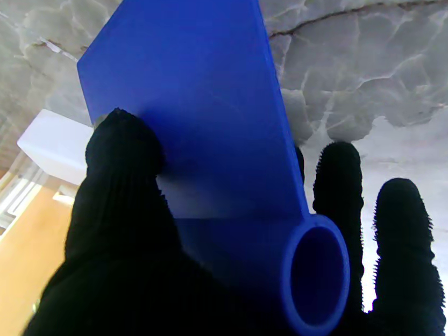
The depth of point (x=22, y=288) is 420 mm.
Seen from the camera, of point (x=28, y=244) and point (x=49, y=74) the further one is point (x=28, y=244).
Point (x=69, y=207) is more remote from the camera than point (x=57, y=172) by 270 mm.
